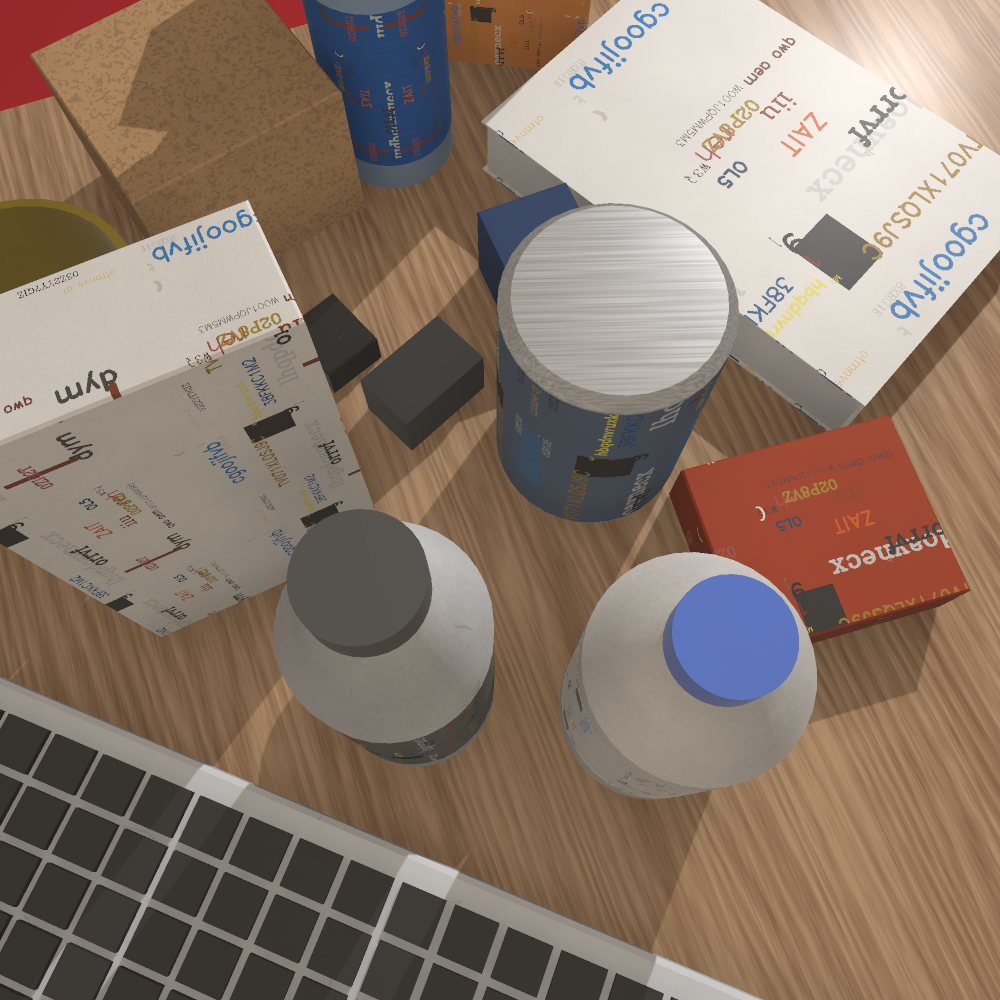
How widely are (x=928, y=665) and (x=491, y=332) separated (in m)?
0.220

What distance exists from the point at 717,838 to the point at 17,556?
0.944 feet

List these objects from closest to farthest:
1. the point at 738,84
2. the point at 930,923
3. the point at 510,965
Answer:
1. the point at 510,965
2. the point at 930,923
3. the point at 738,84

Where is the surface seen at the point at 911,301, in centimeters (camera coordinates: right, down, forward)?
(16.5, -7.9, 37.0)

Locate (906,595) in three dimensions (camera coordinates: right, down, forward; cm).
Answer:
(14.6, 3.4, 33.3)

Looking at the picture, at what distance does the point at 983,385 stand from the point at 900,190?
0.089m

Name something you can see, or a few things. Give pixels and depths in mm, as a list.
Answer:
- can [607,356]: 272 mm

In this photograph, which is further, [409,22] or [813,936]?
[409,22]

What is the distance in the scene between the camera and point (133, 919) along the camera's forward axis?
1.011 ft

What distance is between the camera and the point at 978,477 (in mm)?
378

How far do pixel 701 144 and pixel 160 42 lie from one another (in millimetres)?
223

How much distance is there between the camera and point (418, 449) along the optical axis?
0.381m

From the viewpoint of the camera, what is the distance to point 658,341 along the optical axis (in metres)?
0.274

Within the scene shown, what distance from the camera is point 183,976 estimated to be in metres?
0.300

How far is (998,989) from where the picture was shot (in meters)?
0.315

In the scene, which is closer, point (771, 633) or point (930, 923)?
point (771, 633)

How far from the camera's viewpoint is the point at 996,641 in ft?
1.167

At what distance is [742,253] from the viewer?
37.7cm
